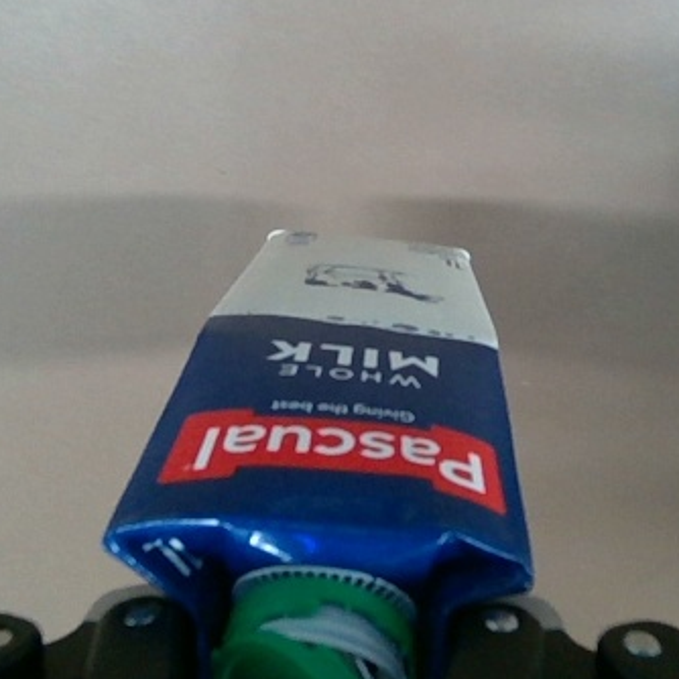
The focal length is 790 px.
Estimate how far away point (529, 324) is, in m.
0.440
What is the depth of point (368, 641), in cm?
10.9
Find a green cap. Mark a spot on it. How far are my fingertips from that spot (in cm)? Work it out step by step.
Where the fingertips would meet: pixel (333, 583), depth ~ 16.4 cm
Green cap: pixel (316, 657), depth ~ 10.6 cm
Ahead = object depth - fingertip depth = 10.6 - 16.4 = -5.8 cm
Right of the fingertips ~ 0.1 cm
Down from the fingertips ~ -1.2 cm
Distance = sqrt(ahead**2 + right**2 + down**2) = sqrt((-5.8)**2 + 0.1**2 + (-1.2)**2) = 5.9 cm
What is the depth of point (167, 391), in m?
0.444
